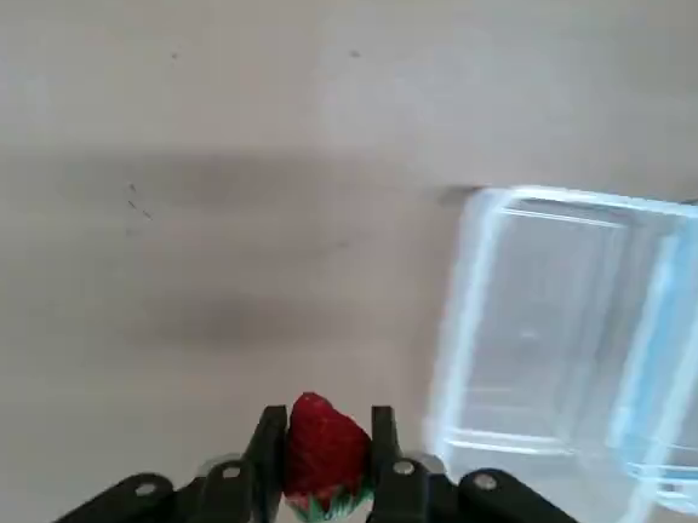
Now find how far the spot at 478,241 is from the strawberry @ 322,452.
19 cm
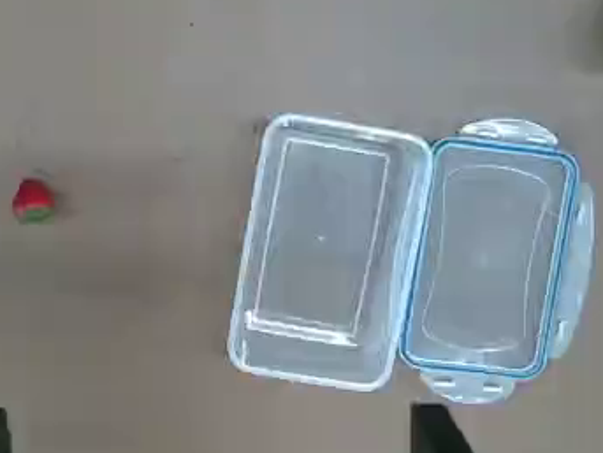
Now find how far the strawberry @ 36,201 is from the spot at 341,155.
26 cm
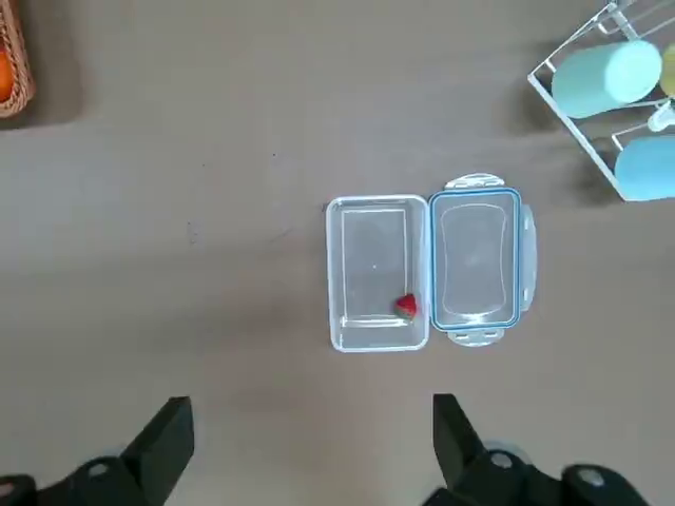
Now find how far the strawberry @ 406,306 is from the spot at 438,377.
13 cm
